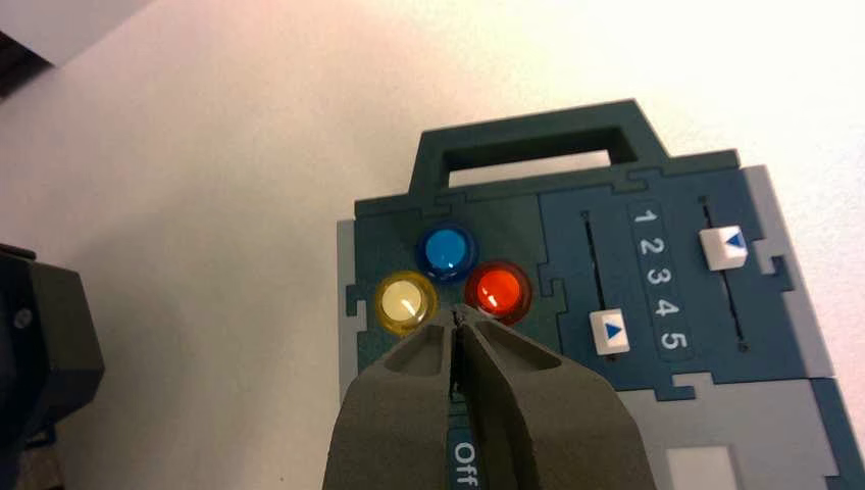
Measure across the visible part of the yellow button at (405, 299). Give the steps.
Physical span: about 3.2 cm
Endpoints: (376, 319), (430, 283)
Span in pixels = sqrt((430 - 376)^2 + (319 - 283)^2) = 65 px
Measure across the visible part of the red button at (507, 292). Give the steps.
Physical span: about 3.1 cm
Endpoints: (472, 273), (529, 304)
Span in pixels = sqrt((529 - 472)^2 + (304 - 273)^2) = 65 px
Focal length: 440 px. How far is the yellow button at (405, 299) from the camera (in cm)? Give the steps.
Distance = focal length * physical span / span in pixels = 440 * 3.2 / 65 = 21.7 cm
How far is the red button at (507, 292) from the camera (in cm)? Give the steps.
Distance = focal length * physical span / span in pixels = 440 * 3.1 / 65 = 21.0 cm
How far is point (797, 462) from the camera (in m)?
0.175
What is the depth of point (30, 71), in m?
0.444
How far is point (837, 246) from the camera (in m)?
0.270
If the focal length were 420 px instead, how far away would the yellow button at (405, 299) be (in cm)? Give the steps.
Distance = focal length * physical span / span in pixels = 420 * 3.2 / 65 = 20.7 cm
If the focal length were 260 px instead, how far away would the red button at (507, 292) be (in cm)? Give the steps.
Distance = focal length * physical span / span in pixels = 260 * 3.1 / 65 = 12.4 cm
